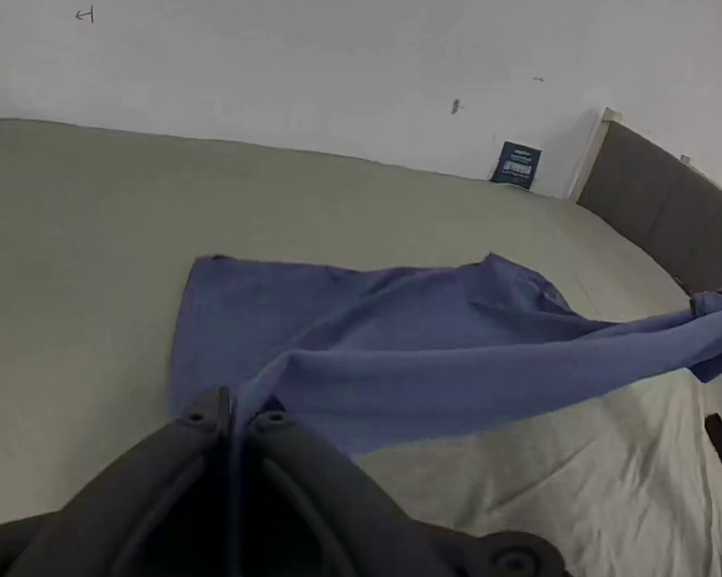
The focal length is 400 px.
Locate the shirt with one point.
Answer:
(247, 405)

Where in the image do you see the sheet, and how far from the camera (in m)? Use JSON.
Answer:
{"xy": [330, 299], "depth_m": 0.500}

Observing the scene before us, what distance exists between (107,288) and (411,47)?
35.27 inches

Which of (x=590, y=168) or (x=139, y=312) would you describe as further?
(x=590, y=168)

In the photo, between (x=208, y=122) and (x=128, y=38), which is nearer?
(x=128, y=38)

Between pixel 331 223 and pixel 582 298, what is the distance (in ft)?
1.667

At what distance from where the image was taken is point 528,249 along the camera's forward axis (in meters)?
0.832

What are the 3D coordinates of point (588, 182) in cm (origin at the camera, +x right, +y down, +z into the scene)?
(80.5, -31.9, 125.3)

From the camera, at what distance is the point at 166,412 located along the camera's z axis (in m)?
0.314

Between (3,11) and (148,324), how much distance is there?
34.17 inches

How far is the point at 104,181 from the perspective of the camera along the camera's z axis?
21.81 inches

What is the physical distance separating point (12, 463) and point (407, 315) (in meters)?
0.454

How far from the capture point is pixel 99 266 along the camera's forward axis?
0.409m

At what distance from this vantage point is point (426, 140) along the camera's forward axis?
1078mm

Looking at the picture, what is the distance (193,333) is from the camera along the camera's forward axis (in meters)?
0.390

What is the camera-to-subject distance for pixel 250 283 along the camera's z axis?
0.472 metres

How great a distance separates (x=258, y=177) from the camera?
737 millimetres

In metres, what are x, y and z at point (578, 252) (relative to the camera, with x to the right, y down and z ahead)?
(0.533, -0.065, 0.909)

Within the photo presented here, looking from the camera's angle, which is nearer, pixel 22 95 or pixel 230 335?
pixel 230 335
